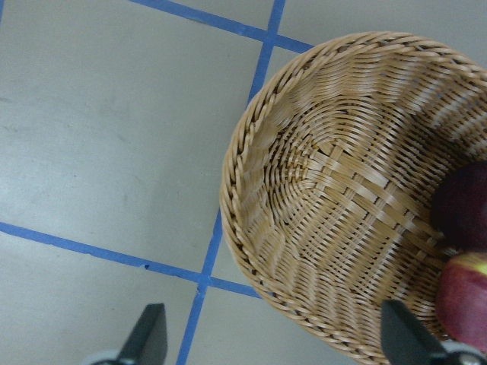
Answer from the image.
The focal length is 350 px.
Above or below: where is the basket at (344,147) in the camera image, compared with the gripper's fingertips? above
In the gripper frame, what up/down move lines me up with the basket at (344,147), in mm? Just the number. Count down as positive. -71
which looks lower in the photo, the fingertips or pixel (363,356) pixel (363,356)
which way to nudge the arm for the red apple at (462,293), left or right right
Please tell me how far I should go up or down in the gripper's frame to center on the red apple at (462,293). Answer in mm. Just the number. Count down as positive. +50
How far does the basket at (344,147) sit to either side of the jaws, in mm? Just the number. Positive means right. +77
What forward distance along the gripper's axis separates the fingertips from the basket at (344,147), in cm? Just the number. 17.0
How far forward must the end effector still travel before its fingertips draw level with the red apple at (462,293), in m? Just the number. 0.131
